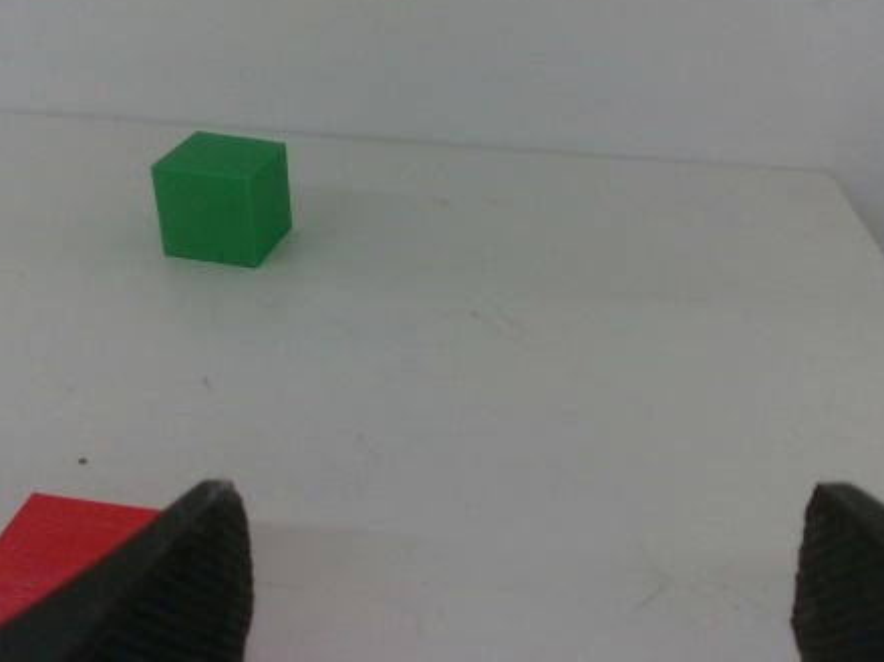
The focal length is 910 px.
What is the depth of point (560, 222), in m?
0.56
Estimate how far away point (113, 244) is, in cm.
49.8
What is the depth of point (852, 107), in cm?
62.8
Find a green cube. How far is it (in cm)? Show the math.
Position in the image: (220, 176)
Edge pixels: (156, 200), (288, 200)
Apparent span = 288 - 156 = 132 px
Real span ≈ 7.0 cm
Distance from the camera = focal length * real span / apparent span = 910 * 7.0 / 132 = 48.3 cm
